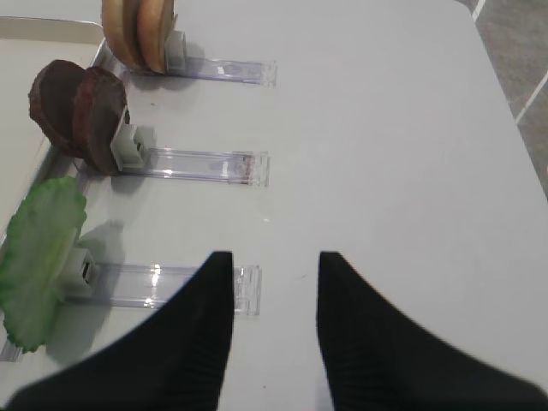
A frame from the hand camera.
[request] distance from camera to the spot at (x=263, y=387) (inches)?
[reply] 10.7 in.
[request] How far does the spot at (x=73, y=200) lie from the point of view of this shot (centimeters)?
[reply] 27.5 cm.
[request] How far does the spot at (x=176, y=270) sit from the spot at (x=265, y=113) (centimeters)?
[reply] 19.8 cm.
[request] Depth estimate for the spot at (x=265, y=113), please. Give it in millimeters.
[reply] 437 mm.
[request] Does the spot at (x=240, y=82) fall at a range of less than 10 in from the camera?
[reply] Nope.
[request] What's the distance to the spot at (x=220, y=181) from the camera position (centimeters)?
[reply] 37.2 cm.
